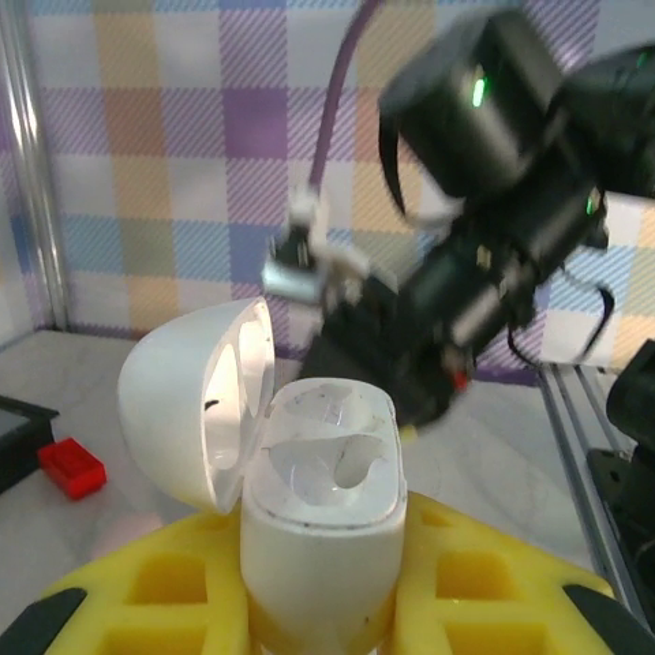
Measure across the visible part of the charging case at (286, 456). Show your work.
Real span ≈ 2.8 cm
Opposite edges: (220, 512), (371, 386)
Apparent span = √((371 - 220)² + (512 - 386)²) = 197 px
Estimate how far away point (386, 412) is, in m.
0.075
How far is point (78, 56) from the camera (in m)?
0.718
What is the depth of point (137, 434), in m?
0.067
